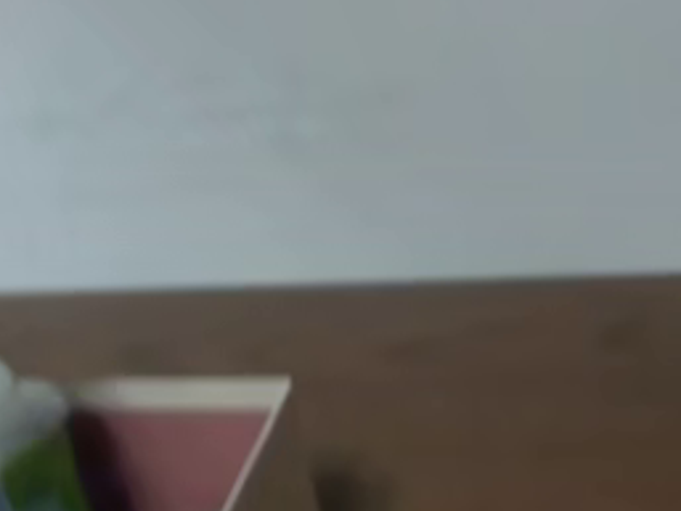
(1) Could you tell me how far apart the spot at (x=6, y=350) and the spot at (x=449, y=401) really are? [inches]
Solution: About 13.5 inches.
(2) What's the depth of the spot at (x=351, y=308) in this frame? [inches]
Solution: Approximately 24.7 inches.
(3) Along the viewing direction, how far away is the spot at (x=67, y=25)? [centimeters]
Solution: Maybe 63.8 centimeters.
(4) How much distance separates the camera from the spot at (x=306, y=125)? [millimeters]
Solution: It's about 617 millimeters away.
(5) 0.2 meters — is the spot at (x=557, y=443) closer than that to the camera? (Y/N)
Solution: N
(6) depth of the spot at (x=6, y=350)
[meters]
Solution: I'd estimate 0.650 meters.
